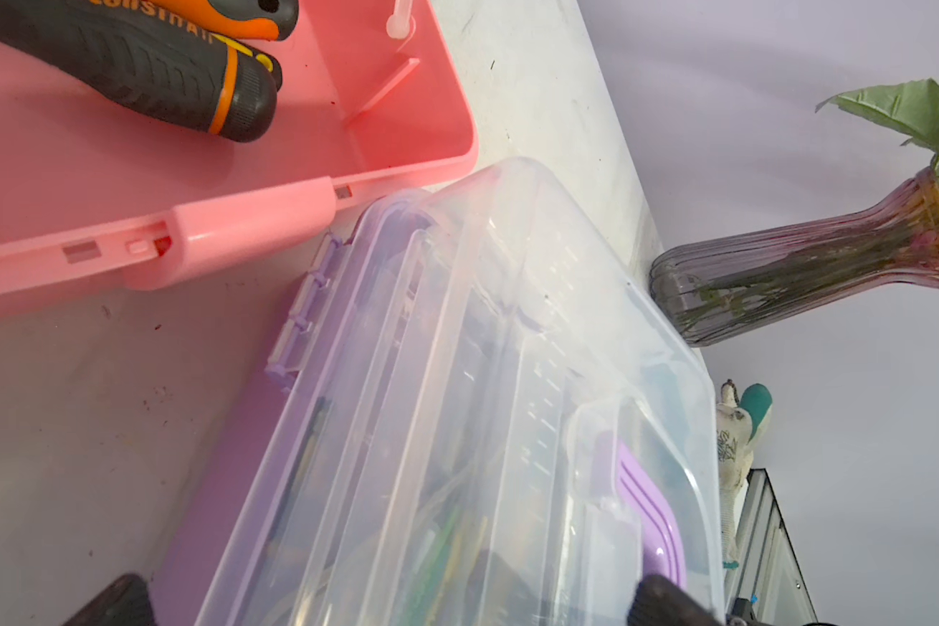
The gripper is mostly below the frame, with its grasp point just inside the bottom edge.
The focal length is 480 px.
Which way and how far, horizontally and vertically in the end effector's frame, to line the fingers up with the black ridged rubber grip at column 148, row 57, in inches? Shift 3.4 inches left and 3.6 inches up.
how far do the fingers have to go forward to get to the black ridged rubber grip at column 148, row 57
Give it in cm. About 12.4 centimeters.
